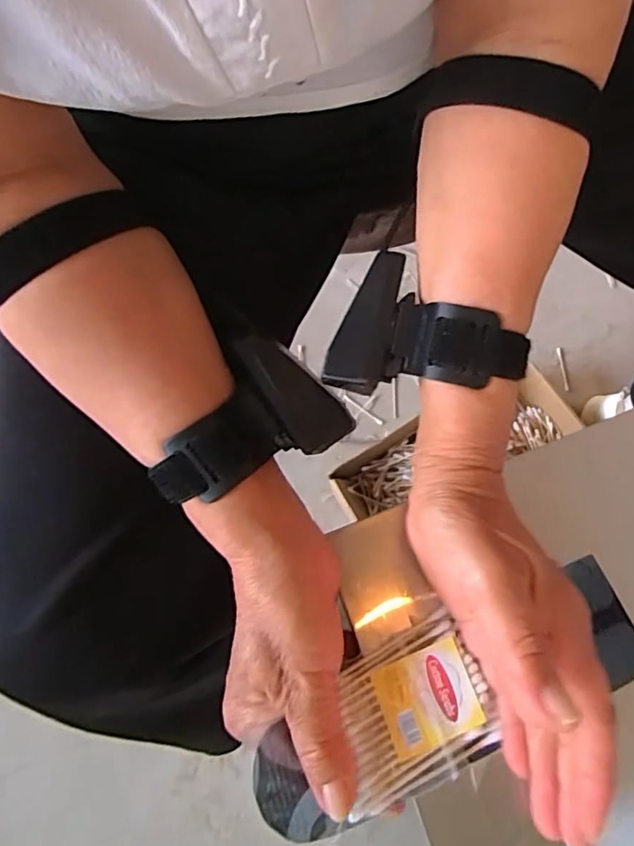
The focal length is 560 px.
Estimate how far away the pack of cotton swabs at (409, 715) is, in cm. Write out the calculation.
Endpoints: (348, 819), (499, 732)
Actual size ≈ 8.2 cm
Apparent size = √((499 − 348)² + (819 − 732)²) = 174 px
Depth = focal length × actual size / apparent size = 560 × 8.2 / 174 = 26.4 cm
